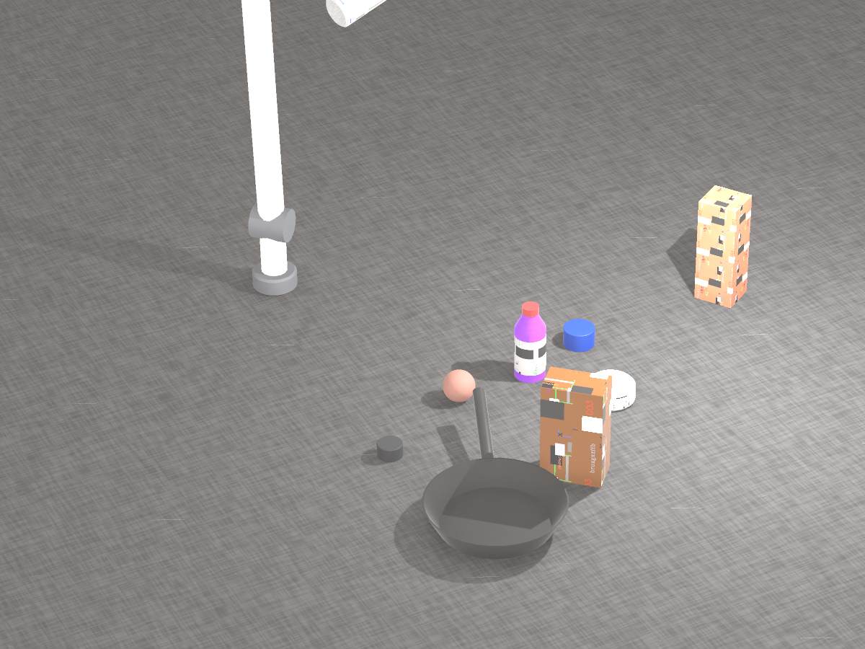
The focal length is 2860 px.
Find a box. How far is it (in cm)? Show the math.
Pixel: (576, 425)
Edges: (573, 483), (576, 371)
Size in the image = √((576 - 573)² + (483 - 371)²) = 112 px
Physical size ≈ 19.6 cm
Distance from the camera = focal length × physical size / size in the image = 2860 × 19.6 / 112 = 500.5 cm
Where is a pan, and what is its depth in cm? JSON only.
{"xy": [494, 500], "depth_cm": 472.1}
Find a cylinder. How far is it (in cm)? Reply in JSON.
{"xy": [579, 335], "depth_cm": 507.6}
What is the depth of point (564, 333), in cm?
509.6
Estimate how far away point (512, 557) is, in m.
4.60
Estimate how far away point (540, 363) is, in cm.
500.0
